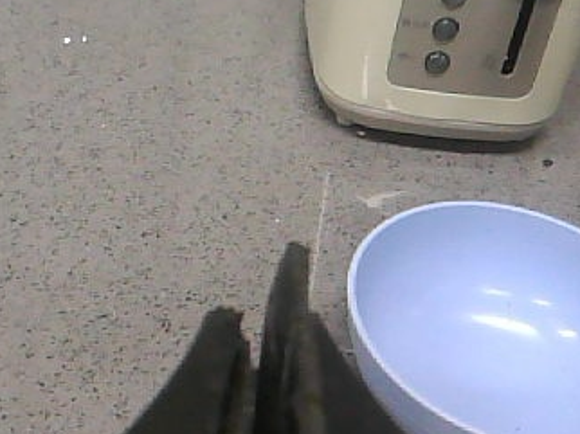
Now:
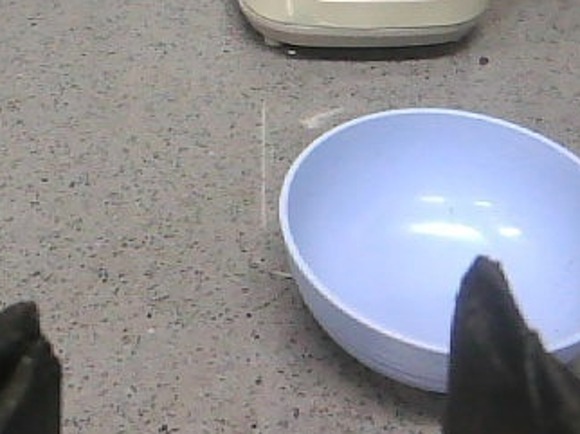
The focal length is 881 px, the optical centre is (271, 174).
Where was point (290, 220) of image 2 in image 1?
[357, 296]
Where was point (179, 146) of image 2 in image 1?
[247, 210]
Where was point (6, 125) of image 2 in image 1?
[86, 171]
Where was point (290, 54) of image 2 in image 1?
[360, 135]
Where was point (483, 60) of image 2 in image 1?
[547, 161]
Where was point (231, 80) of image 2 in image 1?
[301, 153]
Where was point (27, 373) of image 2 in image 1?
on the gripper
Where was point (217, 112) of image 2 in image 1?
[286, 182]
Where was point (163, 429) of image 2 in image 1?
out of view
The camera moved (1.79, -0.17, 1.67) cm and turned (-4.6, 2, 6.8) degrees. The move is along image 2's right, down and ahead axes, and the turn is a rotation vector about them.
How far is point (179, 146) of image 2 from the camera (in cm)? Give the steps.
Match in image 1: (247, 210)
Lens distortion: small
Without the rotation = (247, 210) rotated by (4.6, -2, -6.8) degrees = (216, 144)
Shift in x = 216 − 179 = 37 px
Pixels from centre = 216 − 271 = -55 px
Depth = (focal length × move right − pixels from centre × move ahead) ÷ shift = (881 × 1.79 − (-55) × 1.67) ÷ 37 = (1576.99 − (-91.85)) ÷ 37 = 1668.84 ÷ 37 = 45.1 cm
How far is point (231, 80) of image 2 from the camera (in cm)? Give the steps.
Match in image 1: (301, 153)
Lens distortion: small
Without the rotation = (301, 153) rotated by (4.6, -2, -6.8) degrees = (263, 81)
Shift in x = 263 − 231 = 32 px
Pixels from centre = 263 − 271 = -8 px
Depth = (focal length × move right − pixels from centre × move ahead) ÷ shift = (881 × 1.79 − (-8) × 1.67) ÷ 32 = (1576.99 − (-13.36)) ÷ 32 = 1590.35 ÷ 32 = 49.7 cm
